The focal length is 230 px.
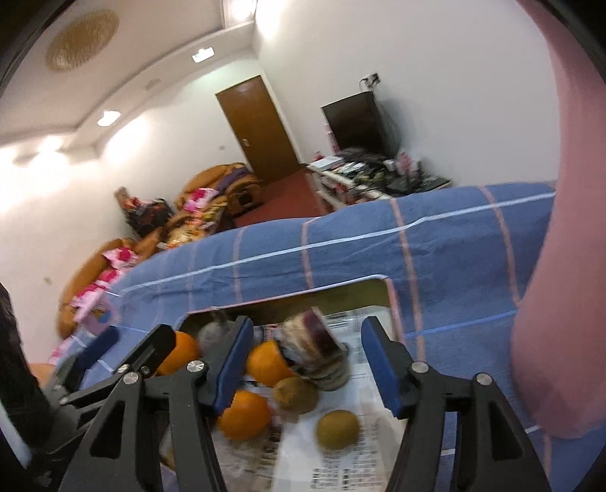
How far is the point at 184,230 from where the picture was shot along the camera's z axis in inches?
80.97

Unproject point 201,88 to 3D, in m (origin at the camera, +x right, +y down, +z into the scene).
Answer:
(-1.877, -3.110, 3.026)

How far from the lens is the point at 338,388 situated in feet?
0.469

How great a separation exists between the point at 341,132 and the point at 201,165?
306.7 cm

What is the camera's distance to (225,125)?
3487 millimetres

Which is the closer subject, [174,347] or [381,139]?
[174,347]

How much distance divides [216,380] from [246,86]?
181.48 inches

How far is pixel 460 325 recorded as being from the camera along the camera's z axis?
0.463 ft

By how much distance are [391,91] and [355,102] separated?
0.258m

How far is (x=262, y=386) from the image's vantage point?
168 millimetres

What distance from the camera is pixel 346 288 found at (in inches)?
6.64

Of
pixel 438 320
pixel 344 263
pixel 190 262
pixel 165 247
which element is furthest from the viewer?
pixel 165 247

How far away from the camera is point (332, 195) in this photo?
2.109 metres

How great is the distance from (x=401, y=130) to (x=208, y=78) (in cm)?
386.1

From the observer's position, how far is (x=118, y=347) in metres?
0.294

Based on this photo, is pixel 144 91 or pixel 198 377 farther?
pixel 144 91

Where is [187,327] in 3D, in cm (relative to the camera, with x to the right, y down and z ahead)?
(-12.0, 6.8, 20.9)

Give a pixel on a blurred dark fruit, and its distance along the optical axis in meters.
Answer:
(314, 347), 0.115 meters
